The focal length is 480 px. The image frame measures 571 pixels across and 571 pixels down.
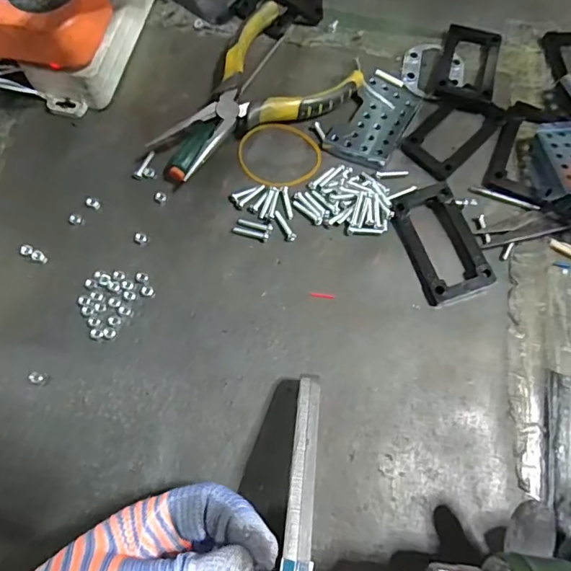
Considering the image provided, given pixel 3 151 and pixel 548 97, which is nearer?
pixel 3 151

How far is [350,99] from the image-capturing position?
344 mm

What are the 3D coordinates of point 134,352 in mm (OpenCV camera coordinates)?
(-89, 39, 283)

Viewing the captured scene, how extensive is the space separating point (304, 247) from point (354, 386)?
0.09 metres

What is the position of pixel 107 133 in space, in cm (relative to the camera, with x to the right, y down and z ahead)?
(-12.5, -10.7, 33.7)

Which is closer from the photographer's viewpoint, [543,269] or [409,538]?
[409,538]

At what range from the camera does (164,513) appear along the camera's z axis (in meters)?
0.21

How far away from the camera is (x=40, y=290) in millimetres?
293

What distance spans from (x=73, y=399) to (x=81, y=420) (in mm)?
14

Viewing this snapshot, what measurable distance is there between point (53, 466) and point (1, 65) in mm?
262

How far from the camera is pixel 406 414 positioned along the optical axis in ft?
0.89

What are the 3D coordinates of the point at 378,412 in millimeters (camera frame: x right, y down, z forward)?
(53, 72, 272)

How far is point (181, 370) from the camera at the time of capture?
0.28 metres

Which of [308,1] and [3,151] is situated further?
[308,1]

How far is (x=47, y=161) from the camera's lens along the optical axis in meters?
0.32

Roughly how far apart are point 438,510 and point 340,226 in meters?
0.18

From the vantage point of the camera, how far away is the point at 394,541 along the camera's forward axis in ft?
0.82

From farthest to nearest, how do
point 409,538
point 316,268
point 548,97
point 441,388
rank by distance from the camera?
point 548,97
point 316,268
point 441,388
point 409,538

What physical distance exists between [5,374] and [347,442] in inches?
7.89

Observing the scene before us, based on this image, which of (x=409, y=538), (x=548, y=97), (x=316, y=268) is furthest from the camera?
(x=548, y=97)

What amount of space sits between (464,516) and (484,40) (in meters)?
0.34

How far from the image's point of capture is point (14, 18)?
0.915 ft

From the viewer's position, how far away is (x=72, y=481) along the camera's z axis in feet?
0.84
